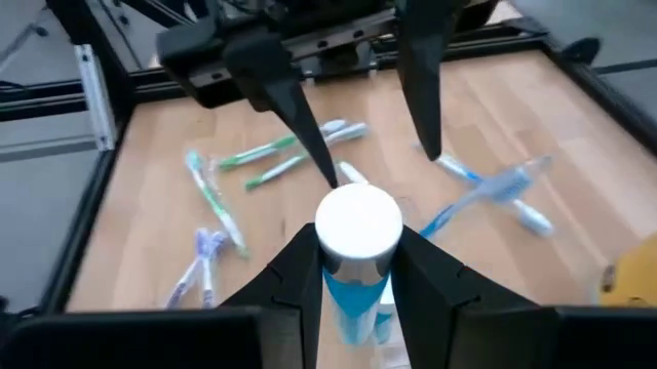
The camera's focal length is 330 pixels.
[request] camera to the spot at (x=638, y=135) distance pls
In meters, please.
[reply] 0.44
[request] camera to the spot at (x=299, y=288) distance pls
In meters, please.
[reply] 0.06
[request] camera to the spot at (x=617, y=33) distance pls
In meters, please.
[reply] 2.21
[request] camera to the spot at (x=358, y=304) distance pls
In meters, please.
[reply] 0.10
[request] camera to the spot at (x=115, y=269) distance pls
In meters, please.
[reply] 0.37
[request] camera to the spot at (x=401, y=340) distance pls
In meters, please.
[reply] 0.31
[request] need distance the spot at (x=638, y=135) to the spot at (x=299, y=288)
In meters, please.
[reply] 0.57
